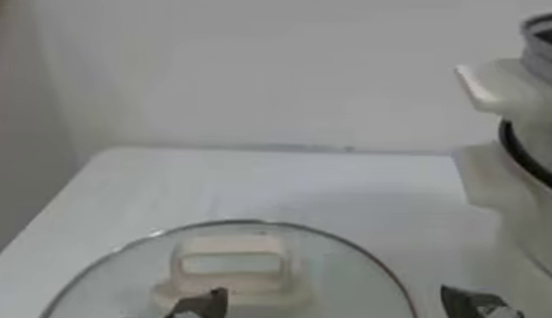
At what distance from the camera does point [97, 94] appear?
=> 71 cm
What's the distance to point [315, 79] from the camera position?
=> 68 cm
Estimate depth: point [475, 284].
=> 44 cm
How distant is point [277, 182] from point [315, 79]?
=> 15 cm
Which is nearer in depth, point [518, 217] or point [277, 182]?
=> point [518, 217]
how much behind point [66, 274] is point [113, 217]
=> 9 cm
